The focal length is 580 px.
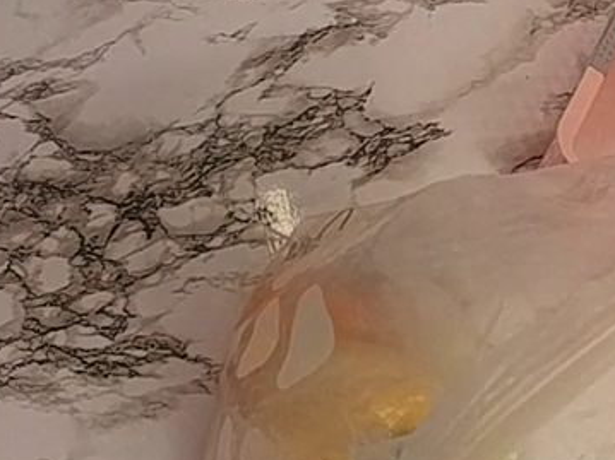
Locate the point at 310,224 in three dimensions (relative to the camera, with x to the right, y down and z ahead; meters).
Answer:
(0.002, -0.003, 0.332)

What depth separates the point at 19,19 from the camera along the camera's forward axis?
37.1 centimetres

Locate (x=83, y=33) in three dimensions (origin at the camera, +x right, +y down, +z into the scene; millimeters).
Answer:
(-157, -137, 368)

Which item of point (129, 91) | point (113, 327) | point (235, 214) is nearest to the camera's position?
point (113, 327)

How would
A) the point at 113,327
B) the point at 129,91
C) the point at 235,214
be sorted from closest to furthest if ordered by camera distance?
the point at 113,327, the point at 235,214, the point at 129,91

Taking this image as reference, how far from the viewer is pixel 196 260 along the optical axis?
323 millimetres

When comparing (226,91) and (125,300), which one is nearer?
(125,300)

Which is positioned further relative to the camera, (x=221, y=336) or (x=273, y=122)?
(x=273, y=122)

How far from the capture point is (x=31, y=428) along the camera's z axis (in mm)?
291

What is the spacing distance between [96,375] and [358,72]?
9.59 inches

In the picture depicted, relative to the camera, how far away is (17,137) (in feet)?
1.125

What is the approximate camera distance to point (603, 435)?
302 mm

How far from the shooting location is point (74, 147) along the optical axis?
34.2 centimetres

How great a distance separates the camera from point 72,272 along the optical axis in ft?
1.045

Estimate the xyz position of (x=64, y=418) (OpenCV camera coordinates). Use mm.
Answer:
(-139, 102, 294)

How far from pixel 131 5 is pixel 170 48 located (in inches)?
2.02

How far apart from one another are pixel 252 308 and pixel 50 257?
0.128 meters

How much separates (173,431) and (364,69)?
0.249 m

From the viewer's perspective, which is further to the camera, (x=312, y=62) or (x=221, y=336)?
(x=312, y=62)

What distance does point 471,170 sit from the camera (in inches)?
13.69

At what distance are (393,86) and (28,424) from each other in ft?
0.992

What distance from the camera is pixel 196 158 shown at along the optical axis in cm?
34.2

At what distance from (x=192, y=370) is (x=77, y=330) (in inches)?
2.79
